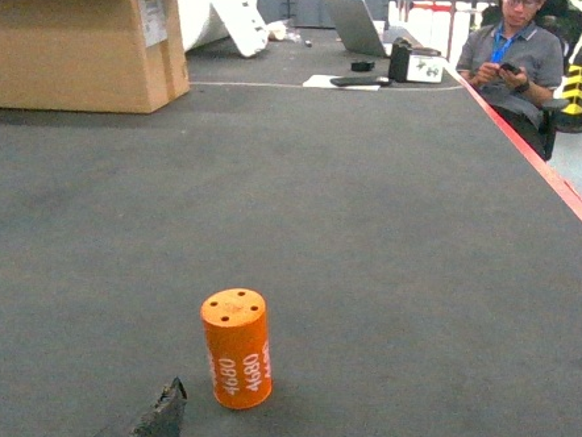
From this photo, how wide is the orange cap at 236,349 in cm? Reply in plain English. The orange cap at 236,349: about 4.3 centimetres.
Longest visible extent of the orange cap at 236,349 in cm? Reply in plain English. 9.2 centimetres, roughly.
What is the depth value of the orange cap at 236,349 in cm? Reply in plain English. Close to 36.7 centimetres.
